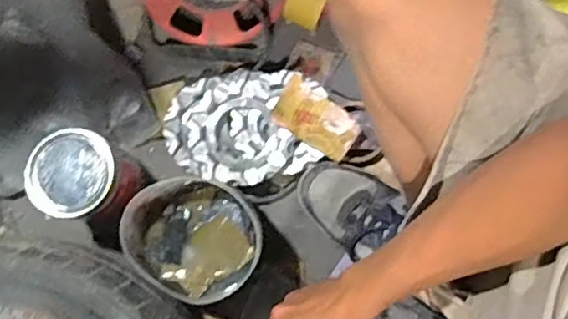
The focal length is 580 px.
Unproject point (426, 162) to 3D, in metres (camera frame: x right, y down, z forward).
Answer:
(0.127, 0.002, 0.512)

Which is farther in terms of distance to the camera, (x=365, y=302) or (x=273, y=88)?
(x=273, y=88)

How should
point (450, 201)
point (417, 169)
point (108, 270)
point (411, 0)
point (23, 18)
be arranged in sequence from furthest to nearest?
point (23, 18)
point (108, 270)
point (417, 169)
point (450, 201)
point (411, 0)

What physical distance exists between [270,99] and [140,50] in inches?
8.25

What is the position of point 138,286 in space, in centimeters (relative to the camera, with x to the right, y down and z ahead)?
(-16.1, 14.0, 64.8)

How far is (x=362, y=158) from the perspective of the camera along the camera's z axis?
767 mm

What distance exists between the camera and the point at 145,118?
77.7 centimetres

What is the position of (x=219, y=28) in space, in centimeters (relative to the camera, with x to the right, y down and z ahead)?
(-8.4, -17.1, 74.7)

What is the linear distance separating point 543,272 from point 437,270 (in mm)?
80

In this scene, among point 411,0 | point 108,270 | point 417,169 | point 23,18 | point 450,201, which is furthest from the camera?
point 23,18

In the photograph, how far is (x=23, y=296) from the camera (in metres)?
0.608

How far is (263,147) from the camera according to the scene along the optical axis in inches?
29.78

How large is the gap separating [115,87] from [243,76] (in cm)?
17.0

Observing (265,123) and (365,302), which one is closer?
(365,302)

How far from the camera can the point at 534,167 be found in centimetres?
40.7

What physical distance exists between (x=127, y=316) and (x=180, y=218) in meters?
0.162

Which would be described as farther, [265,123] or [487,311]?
[265,123]

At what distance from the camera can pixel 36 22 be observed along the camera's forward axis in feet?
2.388

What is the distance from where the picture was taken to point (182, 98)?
77.9cm

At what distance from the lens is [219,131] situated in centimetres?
77.2

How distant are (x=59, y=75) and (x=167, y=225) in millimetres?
238

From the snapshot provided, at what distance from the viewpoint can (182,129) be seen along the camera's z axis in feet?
2.548

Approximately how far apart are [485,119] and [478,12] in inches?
3.23
